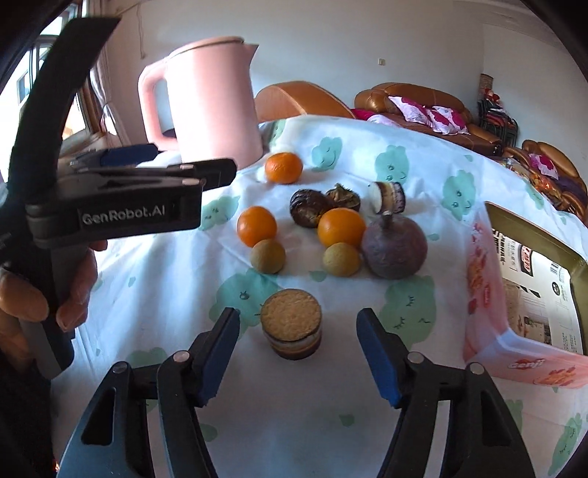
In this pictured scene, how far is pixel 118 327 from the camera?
0.14 m

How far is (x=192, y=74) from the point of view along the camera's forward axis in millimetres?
205

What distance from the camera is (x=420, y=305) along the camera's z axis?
0.469 feet

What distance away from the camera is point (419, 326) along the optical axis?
0.432ft

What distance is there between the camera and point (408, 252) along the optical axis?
0.14m

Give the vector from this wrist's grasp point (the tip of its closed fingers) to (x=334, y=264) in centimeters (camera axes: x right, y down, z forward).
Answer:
(2.6, -2.8, 3.1)

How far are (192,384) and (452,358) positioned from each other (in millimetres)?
150

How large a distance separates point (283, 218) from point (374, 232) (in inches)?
3.89

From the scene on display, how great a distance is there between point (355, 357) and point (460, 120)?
3.28 m

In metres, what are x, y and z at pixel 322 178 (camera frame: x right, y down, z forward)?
(0.034, -0.097, 0.279)

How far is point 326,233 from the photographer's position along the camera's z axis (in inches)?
6.94

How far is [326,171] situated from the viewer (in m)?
0.29

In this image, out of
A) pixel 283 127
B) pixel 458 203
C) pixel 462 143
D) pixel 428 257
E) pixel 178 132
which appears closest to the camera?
pixel 428 257

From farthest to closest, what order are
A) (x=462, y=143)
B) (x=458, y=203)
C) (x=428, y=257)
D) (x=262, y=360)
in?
1. (x=462, y=143)
2. (x=458, y=203)
3. (x=428, y=257)
4. (x=262, y=360)

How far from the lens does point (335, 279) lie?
16.6cm

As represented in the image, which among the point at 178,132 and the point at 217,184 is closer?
the point at 217,184

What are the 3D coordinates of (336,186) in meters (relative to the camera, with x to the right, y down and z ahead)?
(0.039, -0.065, 0.212)

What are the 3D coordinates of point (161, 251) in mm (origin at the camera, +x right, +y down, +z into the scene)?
(-134, -2, 196)

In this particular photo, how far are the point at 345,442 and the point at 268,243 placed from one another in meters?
0.14

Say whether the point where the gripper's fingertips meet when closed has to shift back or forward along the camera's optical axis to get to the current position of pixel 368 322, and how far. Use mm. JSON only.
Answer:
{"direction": "back", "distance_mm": 33}

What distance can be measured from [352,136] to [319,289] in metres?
0.23

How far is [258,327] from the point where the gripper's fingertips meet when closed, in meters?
0.03

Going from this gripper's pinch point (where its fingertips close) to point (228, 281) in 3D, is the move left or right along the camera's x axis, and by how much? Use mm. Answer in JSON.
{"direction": "left", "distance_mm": 54}

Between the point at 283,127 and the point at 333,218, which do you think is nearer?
the point at 333,218

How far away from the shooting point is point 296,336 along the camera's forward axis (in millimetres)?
108

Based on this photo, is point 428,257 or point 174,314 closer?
point 174,314

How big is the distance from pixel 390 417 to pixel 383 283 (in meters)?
0.10
